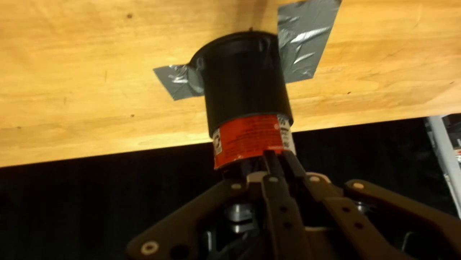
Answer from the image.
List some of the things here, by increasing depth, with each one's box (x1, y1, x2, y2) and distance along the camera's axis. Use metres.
1. black plastic cup: [189, 31, 293, 137]; 0.222 m
2. silver duct tape: [154, 0, 341, 100]; 0.231 m

